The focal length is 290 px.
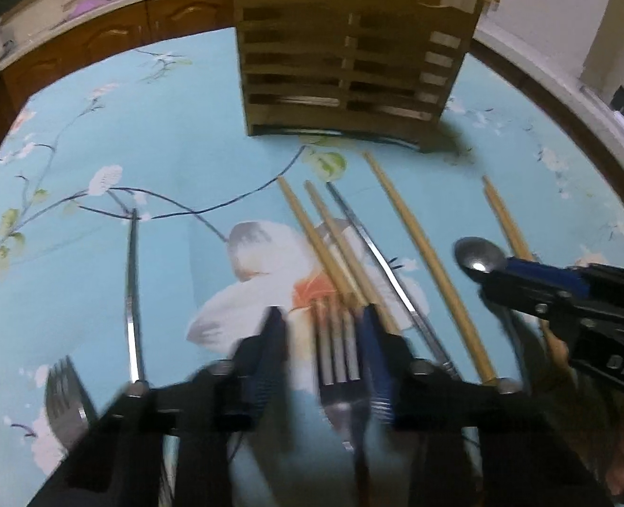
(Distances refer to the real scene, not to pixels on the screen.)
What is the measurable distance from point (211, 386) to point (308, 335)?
0.201 ft

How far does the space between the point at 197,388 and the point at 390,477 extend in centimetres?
9.1

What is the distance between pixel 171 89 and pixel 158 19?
0.929 meters

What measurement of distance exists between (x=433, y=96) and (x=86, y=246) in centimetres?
24.5

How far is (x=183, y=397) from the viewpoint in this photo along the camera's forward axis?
0.229 feet

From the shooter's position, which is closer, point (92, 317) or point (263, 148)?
point (92, 317)

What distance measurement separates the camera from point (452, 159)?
20.3 centimetres

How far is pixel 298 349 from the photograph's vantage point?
125 millimetres

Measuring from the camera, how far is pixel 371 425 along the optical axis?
0.109 meters

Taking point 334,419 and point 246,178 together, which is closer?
point 334,419

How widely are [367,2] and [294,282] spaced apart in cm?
15.9

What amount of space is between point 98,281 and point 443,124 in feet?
0.957

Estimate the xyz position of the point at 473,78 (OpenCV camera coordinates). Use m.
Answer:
(0.230, -0.247, 0.314)

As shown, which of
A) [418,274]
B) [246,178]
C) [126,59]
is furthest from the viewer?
[126,59]

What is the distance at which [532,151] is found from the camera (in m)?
0.231

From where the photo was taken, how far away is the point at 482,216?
175mm

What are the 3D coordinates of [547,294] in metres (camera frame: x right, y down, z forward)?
(0.103, 0.019, 0.096)

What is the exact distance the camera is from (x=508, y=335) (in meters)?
0.132

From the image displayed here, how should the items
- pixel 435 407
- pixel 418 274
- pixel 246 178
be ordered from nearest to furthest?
pixel 435 407 → pixel 418 274 → pixel 246 178

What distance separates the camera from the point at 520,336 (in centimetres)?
13.1

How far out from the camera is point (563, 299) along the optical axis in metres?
0.088

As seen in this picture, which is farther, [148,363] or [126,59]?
[126,59]

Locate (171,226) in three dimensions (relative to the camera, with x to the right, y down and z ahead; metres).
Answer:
(-0.080, -0.015, 0.152)
